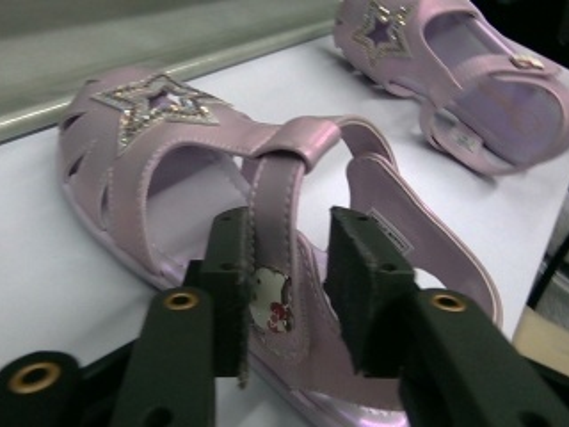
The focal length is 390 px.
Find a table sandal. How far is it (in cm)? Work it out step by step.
Position in the image: (500, 118)
Endpoints: (419, 124), (490, 26)
Size in the image = sqrt((490 - 419)**2 + (124 - 26)**2) = 121 px
Actual size ~ 7.5 cm
Distance from the camera = focal length * actual size / size in the image = 390 * 7.5 / 121 = 24.2 cm
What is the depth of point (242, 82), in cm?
24.5
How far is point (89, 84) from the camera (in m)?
0.149
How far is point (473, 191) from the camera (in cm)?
23.1
